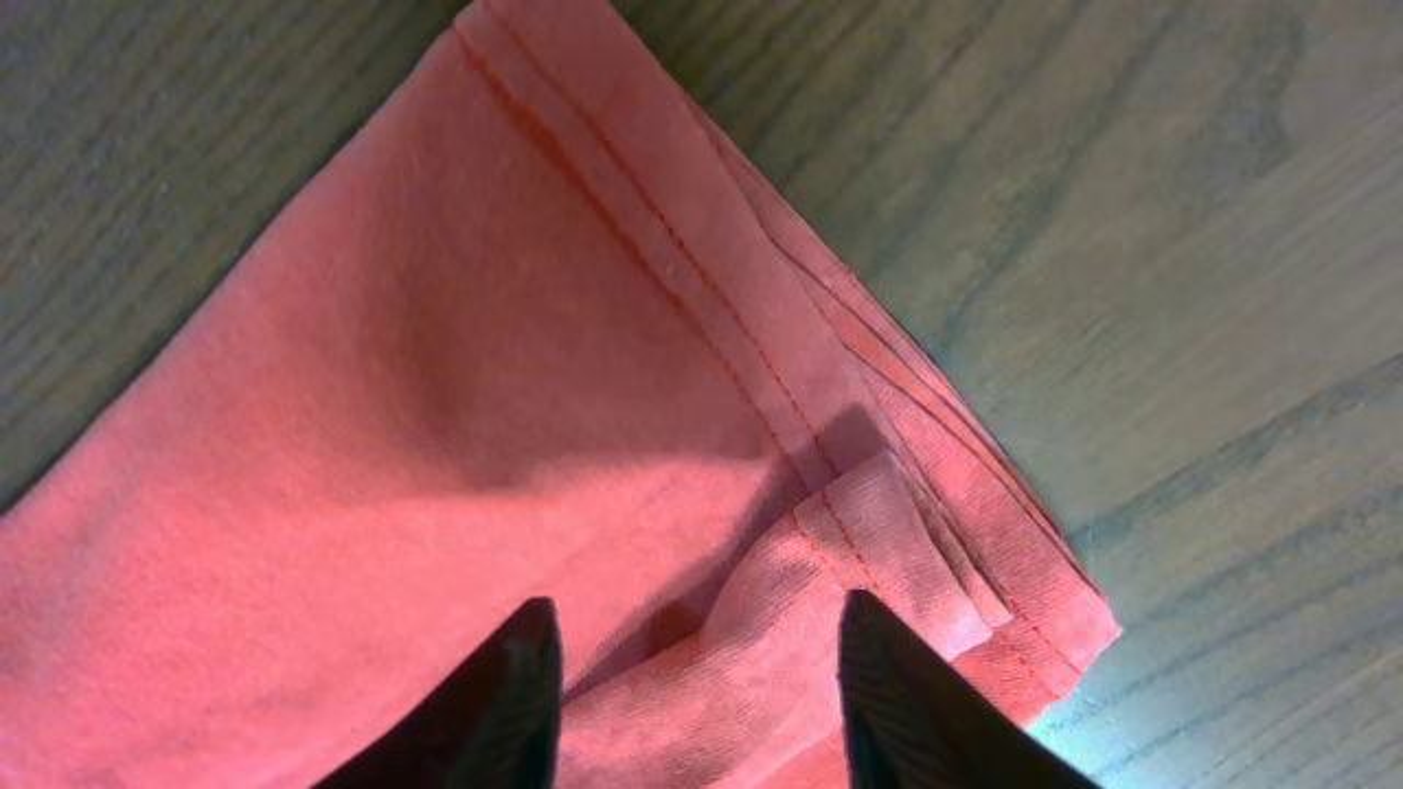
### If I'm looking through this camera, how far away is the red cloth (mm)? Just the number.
118

